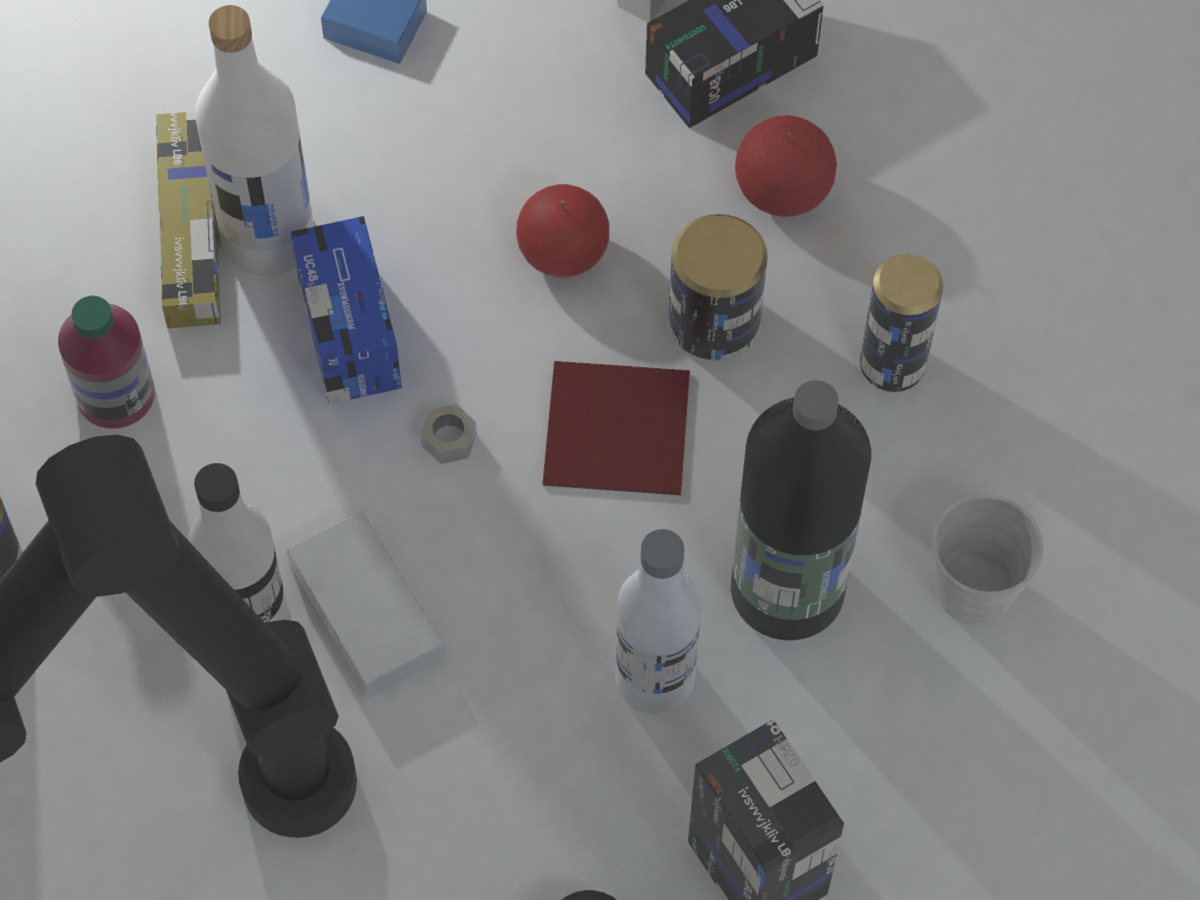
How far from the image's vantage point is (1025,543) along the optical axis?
7.371ft

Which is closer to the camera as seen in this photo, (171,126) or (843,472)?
(843,472)

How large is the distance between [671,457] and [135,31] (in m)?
0.601

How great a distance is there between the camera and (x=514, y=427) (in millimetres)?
2355

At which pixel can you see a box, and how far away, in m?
(346, 310), 2.317 m

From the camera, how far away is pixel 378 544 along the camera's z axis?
2.278m

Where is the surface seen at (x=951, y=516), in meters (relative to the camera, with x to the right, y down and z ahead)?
(0.263, 0.050, 2.239)

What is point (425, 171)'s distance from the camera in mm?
2460

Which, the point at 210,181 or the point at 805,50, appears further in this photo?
the point at 805,50

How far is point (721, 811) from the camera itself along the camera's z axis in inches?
80.94

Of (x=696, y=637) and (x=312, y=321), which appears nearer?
(x=696, y=637)

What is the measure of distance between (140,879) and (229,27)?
623 mm

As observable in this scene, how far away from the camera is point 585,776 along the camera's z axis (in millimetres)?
2225

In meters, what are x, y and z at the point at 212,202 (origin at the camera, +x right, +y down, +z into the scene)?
(-0.312, -0.199, 2.409)

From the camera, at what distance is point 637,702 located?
2.236m

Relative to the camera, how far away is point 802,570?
215.9 cm

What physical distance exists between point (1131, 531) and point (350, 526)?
0.603 m

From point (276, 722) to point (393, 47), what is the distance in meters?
0.707
